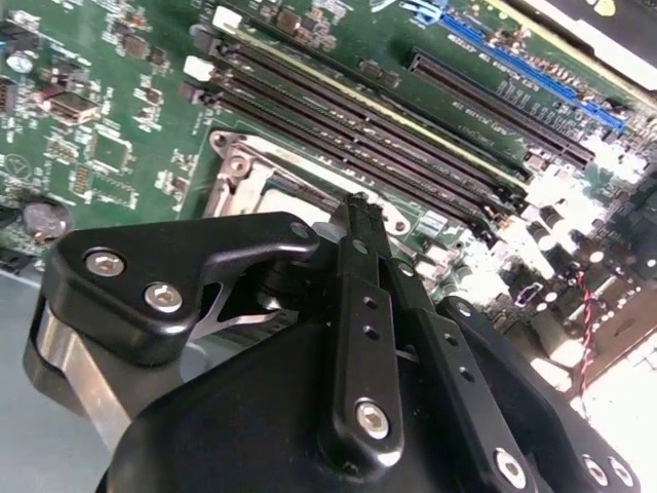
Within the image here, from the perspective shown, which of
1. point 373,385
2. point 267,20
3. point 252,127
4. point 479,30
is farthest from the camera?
point 252,127

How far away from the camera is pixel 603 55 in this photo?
9.8 centimetres

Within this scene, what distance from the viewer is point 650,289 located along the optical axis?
0.625 feet

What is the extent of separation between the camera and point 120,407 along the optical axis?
6.2 cm

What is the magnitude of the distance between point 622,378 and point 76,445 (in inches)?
9.82

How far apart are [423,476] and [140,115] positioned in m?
0.178

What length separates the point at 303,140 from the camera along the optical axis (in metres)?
0.177

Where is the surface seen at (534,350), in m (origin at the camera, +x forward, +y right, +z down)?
(0.208, 0.107, 0.055)

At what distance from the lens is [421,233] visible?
0.666 ft

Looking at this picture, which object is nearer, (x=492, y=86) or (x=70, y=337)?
(x=70, y=337)

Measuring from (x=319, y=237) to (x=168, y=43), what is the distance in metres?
0.110

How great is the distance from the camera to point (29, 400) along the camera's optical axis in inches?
6.95

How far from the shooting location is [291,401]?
6.9 centimetres

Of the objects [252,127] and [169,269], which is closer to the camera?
[169,269]

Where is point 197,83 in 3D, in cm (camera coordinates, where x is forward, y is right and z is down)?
(16.6, -5.3, -6.6)

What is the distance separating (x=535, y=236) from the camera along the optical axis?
198 mm

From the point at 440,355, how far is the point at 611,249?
0.166m

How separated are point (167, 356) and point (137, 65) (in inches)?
5.75

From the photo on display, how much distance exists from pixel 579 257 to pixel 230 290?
179 mm

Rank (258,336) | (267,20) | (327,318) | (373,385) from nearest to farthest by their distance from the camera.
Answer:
1. (373,385)
2. (327,318)
3. (267,20)
4. (258,336)

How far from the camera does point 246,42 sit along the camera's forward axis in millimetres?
157

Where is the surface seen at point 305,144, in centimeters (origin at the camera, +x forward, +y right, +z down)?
(17.7, -1.0, -4.4)

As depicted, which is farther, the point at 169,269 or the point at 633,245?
the point at 633,245
